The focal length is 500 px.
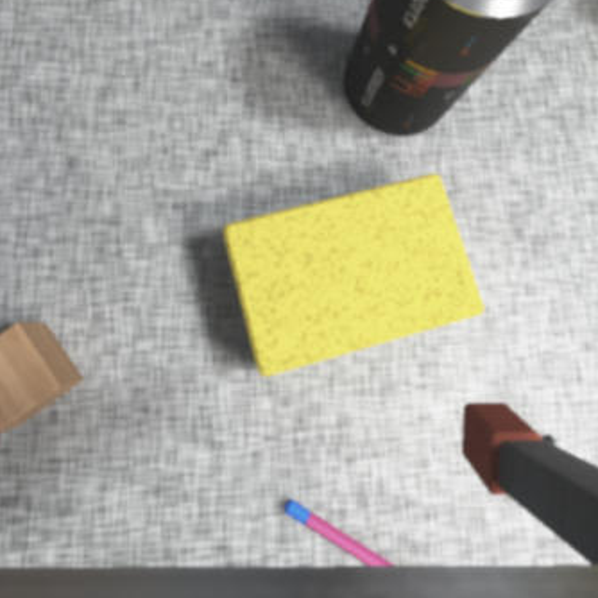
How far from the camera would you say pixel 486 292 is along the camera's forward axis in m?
0.288

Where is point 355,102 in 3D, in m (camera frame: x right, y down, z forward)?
(0.032, -0.113, 0.273)

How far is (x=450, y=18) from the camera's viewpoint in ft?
0.580

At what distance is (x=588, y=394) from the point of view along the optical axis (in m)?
0.291

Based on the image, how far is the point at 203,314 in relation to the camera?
0.270 m

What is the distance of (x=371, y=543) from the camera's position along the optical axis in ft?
0.896

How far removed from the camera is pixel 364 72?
24.5 cm

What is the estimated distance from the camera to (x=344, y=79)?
10.91 inches

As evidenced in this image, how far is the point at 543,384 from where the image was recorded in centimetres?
28.9
